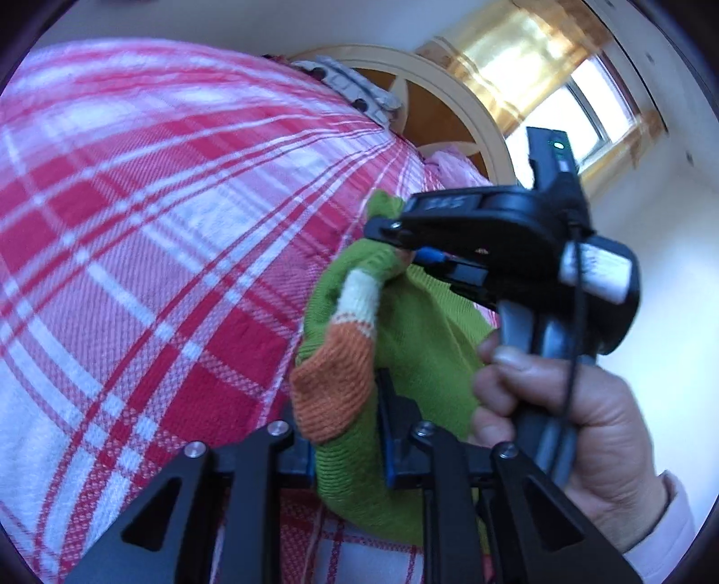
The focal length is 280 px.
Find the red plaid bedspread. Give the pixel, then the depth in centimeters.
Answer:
(135, 225), 10.2 centimeters

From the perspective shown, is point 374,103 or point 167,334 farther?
point 374,103

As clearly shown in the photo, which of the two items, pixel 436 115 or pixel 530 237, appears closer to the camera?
pixel 530 237

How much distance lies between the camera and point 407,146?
49.16 inches

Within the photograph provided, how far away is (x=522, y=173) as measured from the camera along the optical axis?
1.463 m

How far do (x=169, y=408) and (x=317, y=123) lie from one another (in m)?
0.495

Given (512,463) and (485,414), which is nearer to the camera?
(512,463)

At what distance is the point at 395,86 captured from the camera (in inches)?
47.64

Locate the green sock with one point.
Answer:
[432, 346]

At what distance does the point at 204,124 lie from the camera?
18.8 cm

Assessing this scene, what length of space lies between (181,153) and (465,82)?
5.790 ft

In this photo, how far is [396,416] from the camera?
0.089 meters

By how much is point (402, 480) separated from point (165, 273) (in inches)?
4.87

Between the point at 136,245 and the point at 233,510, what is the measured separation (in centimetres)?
11.9

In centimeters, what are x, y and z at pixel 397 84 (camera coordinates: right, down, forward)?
(26.8, -129.0, 119.6)

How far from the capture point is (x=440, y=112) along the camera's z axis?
1253mm

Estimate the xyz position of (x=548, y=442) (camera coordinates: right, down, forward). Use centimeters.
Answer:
(7.2, 4.9, 7.2)

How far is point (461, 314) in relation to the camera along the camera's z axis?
272 millimetres

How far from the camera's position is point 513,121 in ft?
3.920
